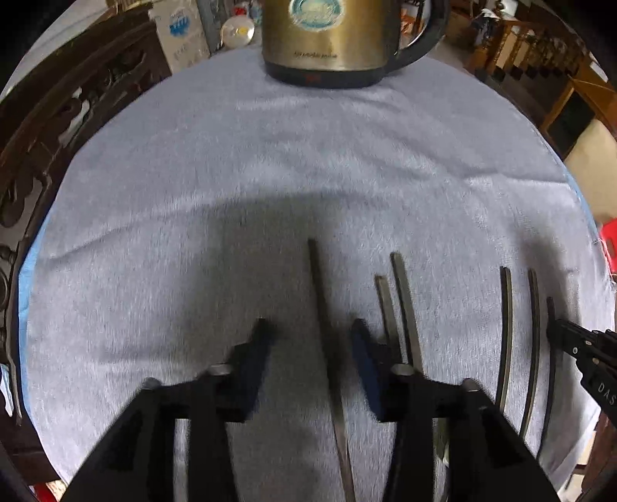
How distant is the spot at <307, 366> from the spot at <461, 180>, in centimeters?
approx. 14.7 centimetres
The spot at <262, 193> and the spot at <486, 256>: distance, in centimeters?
approx. 13.4 centimetres
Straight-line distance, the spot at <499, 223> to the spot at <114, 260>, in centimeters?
approx. 24.7 centimetres
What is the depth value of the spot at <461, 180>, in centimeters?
approx. 12.8 centimetres
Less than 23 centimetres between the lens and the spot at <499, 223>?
yep
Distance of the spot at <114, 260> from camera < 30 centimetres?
yep
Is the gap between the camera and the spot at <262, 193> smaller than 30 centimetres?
yep
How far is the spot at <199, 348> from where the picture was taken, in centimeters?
approx. 9.5 centimetres
